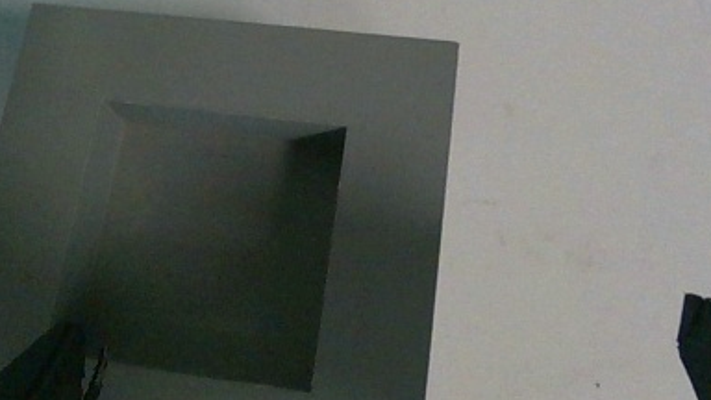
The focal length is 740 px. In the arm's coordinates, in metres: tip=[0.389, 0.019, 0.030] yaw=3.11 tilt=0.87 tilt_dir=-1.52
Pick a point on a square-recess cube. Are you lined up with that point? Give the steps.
Square-recess cube: at (397, 262)
Where the gripper would land if it went straight down: (353, 346)
Offset right in the picture ≈ 0.009 m
Offset up in the picture ≈ 0.015 m
Picture right, in the arm's axes = (cos(yaw), sin(yaw)) = (cos(3.11), sin(3.11)) = (-1.000, 0.032)
Picture up, in the arm's axes = (-sin(yaw), cos(yaw)) = (-0.032, -1.000)
Move = offset right · picture right + offset up · picture up = 0.009 · (-1.000, 0.032) + 0.015 · (-0.032, -1.000) = (-0.009, -0.015) m
New position = tip + move = (0.389, 0.019) + (-0.009, -0.015) = (0.380, 0.004) m
Distance to move = √((-0.009)² + (-0.015)²) = 0.017 m
Lined up (within 0.02 m)? 0.017 < 0.02, so yes
